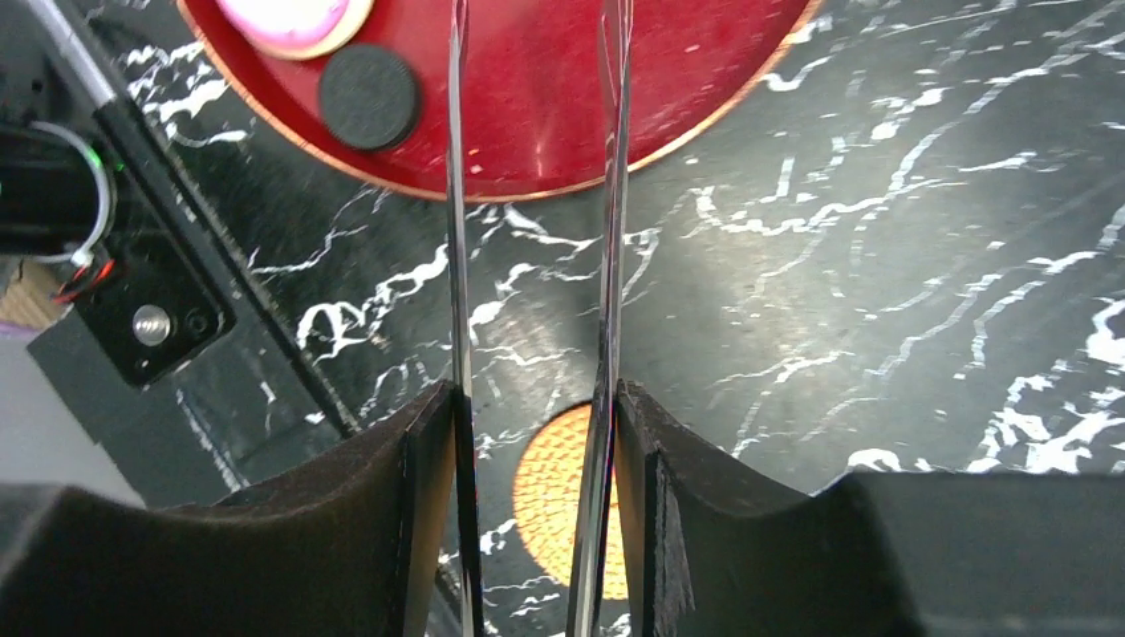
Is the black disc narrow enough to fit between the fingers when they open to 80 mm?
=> Yep.
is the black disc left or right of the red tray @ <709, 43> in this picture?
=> left
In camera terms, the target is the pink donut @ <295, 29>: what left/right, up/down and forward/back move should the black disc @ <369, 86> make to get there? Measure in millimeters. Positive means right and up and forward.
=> (-28, 20, -10)
